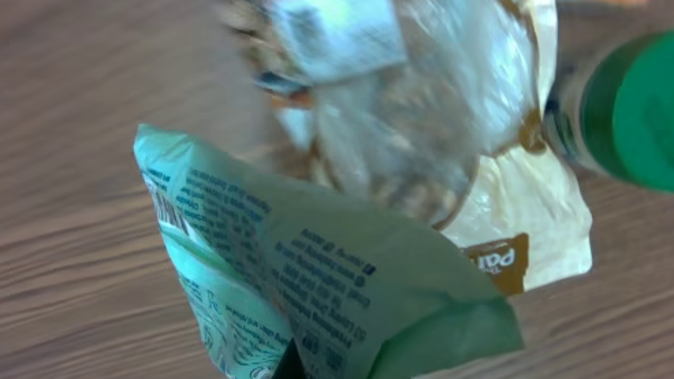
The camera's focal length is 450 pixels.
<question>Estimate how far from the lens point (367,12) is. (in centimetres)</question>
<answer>Somewhere near 19.6 centimetres.</answer>
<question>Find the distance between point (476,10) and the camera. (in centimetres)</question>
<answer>Close to 19.9 centimetres.</answer>
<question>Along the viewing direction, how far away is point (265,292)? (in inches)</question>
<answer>Depth: 3.6 inches.</answer>
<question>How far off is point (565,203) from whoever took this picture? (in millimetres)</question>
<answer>That's 231 millimetres.</answer>
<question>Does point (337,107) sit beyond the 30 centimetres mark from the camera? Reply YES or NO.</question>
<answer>NO.</answer>
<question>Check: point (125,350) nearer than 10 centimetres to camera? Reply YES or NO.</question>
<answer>NO.</answer>
